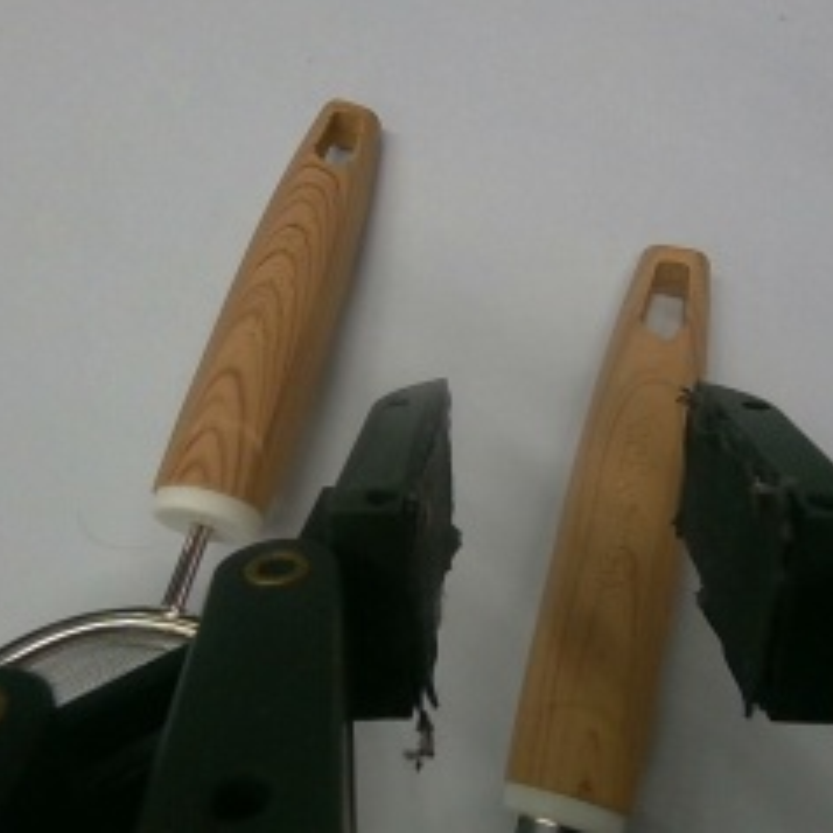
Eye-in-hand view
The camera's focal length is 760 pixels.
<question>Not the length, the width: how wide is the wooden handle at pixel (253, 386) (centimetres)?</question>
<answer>Around 2.3 cm, I'd say.</answer>
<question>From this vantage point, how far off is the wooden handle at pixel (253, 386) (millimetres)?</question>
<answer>It's 148 mm away.</answer>
